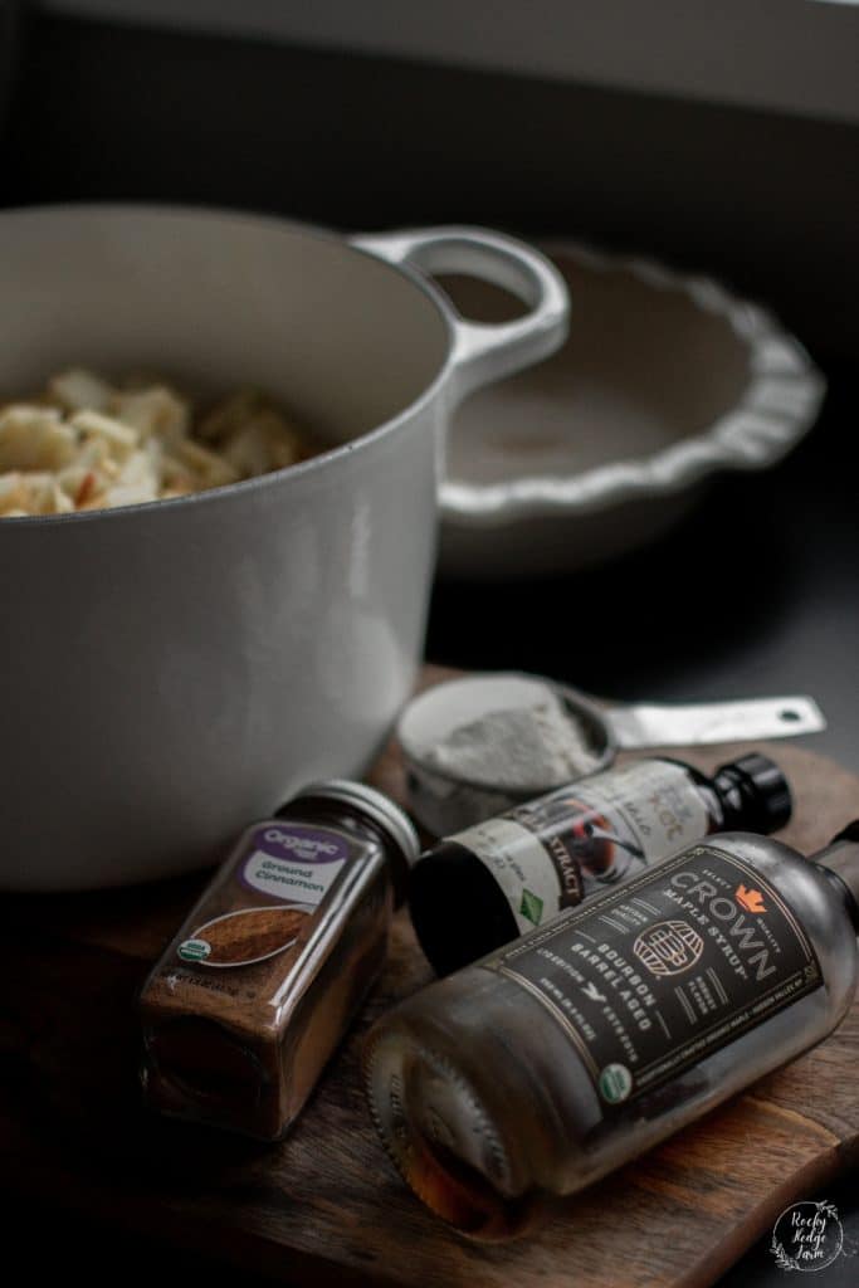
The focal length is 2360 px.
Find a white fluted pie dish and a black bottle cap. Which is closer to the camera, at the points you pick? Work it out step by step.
White fluted pie dish: at (618, 418), depth ≈ 108.5 cm
Black bottle cap: at (753, 794), depth ≈ 80.1 cm
Comparison: 80.1 < 108.5
Closer to the camera: black bottle cap
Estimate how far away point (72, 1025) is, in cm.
76.1
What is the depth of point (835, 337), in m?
1.168
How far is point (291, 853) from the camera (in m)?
0.756
